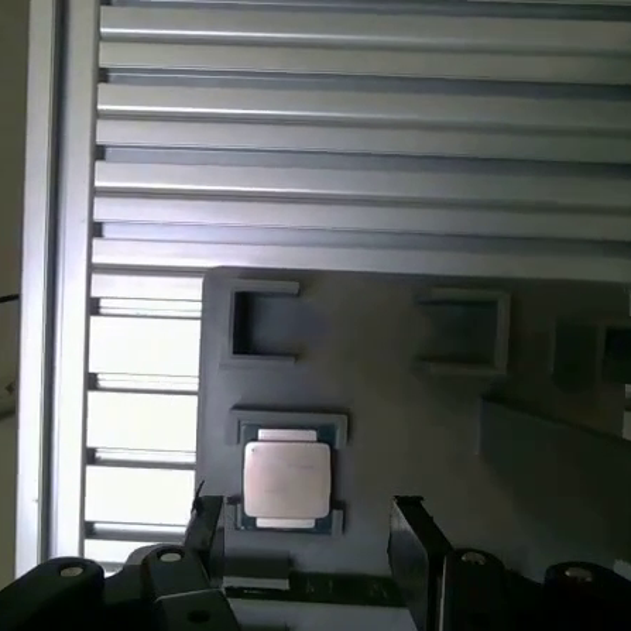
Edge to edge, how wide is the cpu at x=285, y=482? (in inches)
1.7 in.
